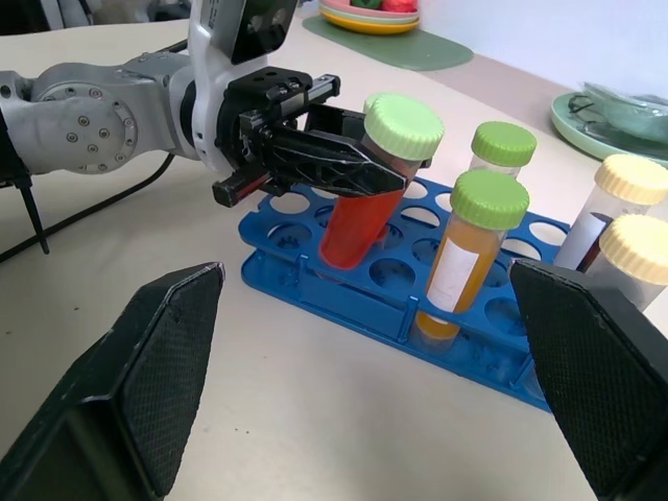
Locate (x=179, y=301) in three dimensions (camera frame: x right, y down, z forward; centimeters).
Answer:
(-2.7, 0.9, 7.4)

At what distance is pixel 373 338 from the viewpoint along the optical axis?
0.260 meters

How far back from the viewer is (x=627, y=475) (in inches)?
2.47

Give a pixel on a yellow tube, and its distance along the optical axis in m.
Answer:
[457,261], 0.204 m

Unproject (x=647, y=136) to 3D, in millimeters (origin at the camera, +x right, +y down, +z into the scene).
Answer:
(359, -129, 464)

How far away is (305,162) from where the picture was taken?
0.643 feet

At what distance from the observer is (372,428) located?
21.8 cm

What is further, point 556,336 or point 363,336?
point 363,336

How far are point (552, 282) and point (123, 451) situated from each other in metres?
0.082

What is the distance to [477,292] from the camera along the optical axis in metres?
0.223

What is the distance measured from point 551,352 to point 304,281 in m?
0.181

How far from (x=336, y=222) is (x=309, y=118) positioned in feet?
0.225

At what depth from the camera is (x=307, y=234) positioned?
0.270 m

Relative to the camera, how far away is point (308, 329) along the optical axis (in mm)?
263

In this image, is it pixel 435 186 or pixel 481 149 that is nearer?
pixel 481 149

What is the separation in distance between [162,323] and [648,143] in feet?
1.889

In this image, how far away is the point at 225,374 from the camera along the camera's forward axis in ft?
0.775

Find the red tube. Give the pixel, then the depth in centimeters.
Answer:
(361, 215), 21.8 centimeters

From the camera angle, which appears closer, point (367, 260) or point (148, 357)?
point (148, 357)
